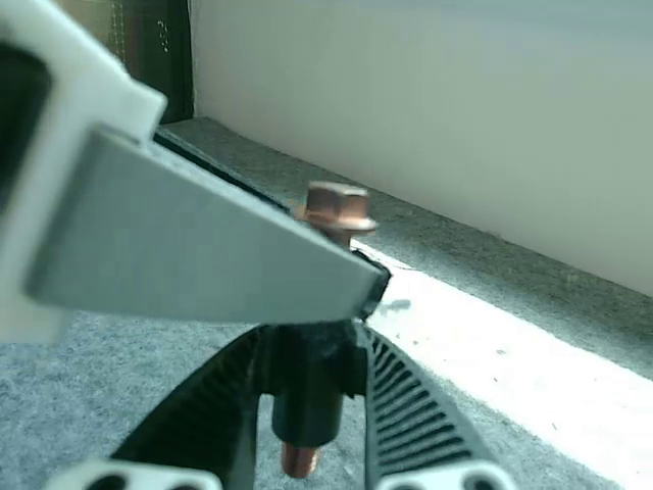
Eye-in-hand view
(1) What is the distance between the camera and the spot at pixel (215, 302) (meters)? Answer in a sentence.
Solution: The spot at pixel (215, 302) appears at a camera distance of 0.07 m.
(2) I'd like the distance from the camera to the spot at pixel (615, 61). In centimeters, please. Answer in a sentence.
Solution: From the lens, the spot at pixel (615, 61) is about 38 cm away.
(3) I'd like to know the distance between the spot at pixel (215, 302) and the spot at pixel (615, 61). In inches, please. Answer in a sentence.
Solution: A straight line from the spot at pixel (215, 302) to the spot at pixel (615, 61) would be 17 in long.
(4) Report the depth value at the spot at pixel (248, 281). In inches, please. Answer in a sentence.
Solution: Along the camera's viewing axis, the spot at pixel (248, 281) is 3 in out.
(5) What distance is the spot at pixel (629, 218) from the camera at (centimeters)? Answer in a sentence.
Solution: The spot at pixel (629, 218) appears at a camera distance of 42 cm.
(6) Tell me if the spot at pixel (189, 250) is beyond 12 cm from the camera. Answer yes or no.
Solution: No.
